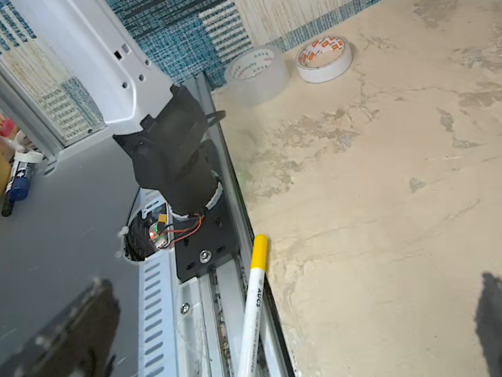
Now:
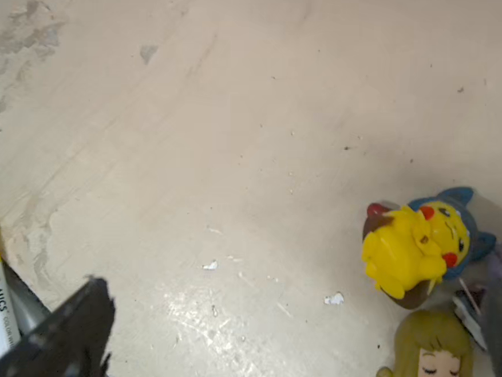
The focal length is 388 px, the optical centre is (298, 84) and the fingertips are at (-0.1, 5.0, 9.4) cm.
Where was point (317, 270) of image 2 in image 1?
out of view
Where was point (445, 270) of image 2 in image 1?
out of view
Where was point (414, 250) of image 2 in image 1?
out of view
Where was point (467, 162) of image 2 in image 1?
out of view
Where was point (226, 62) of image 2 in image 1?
[483, 225]
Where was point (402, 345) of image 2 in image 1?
out of view
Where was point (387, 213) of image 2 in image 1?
out of view
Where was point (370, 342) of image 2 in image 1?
out of view
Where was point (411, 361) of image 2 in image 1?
out of view
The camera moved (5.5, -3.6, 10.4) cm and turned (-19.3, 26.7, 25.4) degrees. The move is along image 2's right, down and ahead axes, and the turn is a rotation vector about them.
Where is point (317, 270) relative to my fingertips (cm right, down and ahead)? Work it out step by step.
In image 1: out of view, so can't triangulate
Depth ≈ 22.9 cm
Right of the camera ≈ 1.2 cm
Down from the camera ≈ 10.3 cm
Offset = (right, down, depth) − fingertips = (1.2, 10.3, 22.9) − (-0.1, 5.0, 9.4) = (1.3, 5.3, 13.5) cm
Between the fingers? no
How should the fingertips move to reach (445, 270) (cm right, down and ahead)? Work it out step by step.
In image 1: out of view, so can't triangulate
Depth ≈ 17.8 cm
Right of the camera ≈ 6.8 cm
Down from the camera ≈ 8.0 cm
Offset = (right, down, depth) − fingertips = (6.8, 8.0, 17.8) − (-0.1, 5.0, 9.4) = (6.9, 3.0, 8.4) cm
Between the fingers? no
